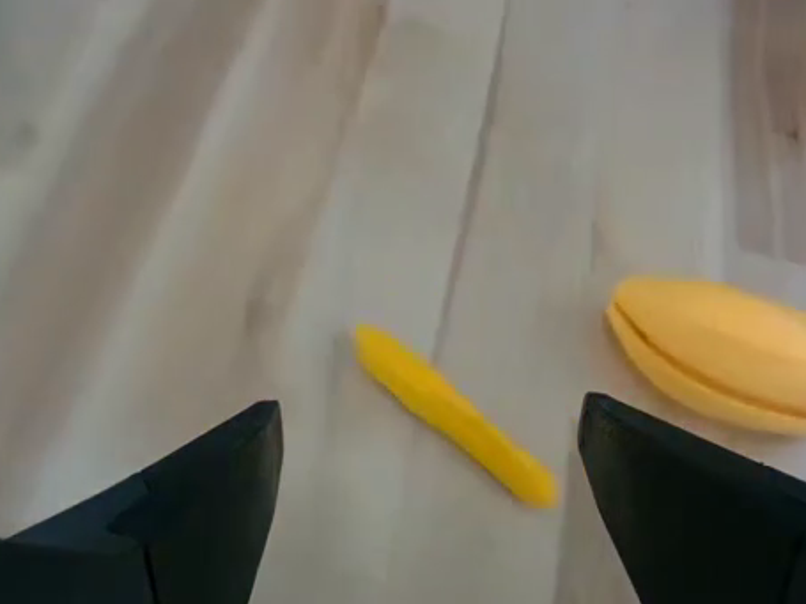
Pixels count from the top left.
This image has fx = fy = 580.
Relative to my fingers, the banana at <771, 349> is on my right.
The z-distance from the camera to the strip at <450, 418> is 15.3 cm.
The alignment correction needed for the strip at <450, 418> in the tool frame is 1.0 cm to the right and 2.1 cm down.
